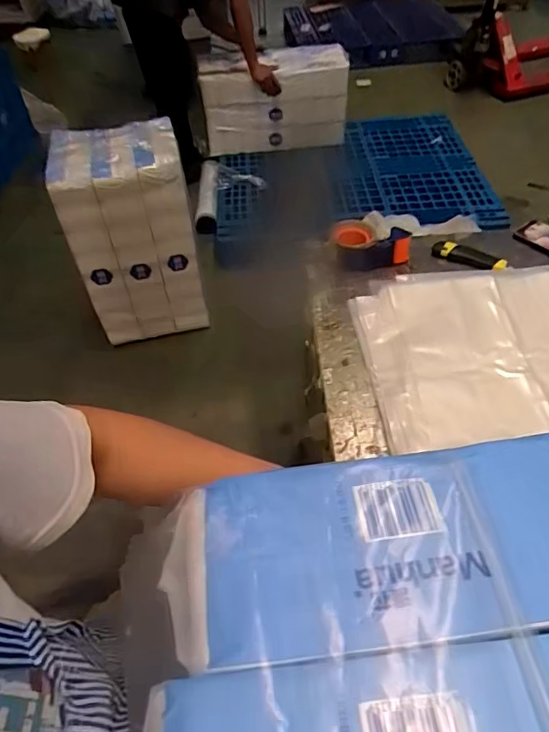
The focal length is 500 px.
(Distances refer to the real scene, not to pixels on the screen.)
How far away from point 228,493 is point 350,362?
0.511 metres

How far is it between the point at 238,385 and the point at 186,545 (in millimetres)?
1717

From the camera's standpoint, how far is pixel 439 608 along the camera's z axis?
12.32 inches

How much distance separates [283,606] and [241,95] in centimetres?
262.2

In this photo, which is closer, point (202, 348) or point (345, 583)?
point (345, 583)

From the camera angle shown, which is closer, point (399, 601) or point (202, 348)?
point (399, 601)

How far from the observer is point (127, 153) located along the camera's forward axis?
1.523 meters

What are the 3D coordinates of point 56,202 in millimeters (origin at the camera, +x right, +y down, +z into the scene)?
(-660, -495, 1525)

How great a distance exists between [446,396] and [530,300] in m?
0.288

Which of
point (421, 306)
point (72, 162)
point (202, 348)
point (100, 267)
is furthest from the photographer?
point (202, 348)

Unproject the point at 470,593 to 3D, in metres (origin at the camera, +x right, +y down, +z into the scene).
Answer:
(0.124, 0.143, 0.318)

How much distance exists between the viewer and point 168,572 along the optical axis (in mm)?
353

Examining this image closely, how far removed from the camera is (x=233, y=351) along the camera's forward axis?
2028 millimetres

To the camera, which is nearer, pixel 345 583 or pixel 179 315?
pixel 345 583

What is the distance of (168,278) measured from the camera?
181.8 centimetres

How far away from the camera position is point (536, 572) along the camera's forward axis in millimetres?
326

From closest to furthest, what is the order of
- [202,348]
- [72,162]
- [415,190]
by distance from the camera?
[72,162] → [202,348] → [415,190]

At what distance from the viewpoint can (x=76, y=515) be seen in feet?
1.153

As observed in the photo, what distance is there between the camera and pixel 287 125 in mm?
2667

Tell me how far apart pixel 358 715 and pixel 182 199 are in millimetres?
1539

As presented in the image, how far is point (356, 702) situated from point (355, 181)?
256.9cm

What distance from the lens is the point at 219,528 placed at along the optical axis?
0.361 m

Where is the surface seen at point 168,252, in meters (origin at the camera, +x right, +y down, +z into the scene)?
(-0.362, -0.386, 1.710)
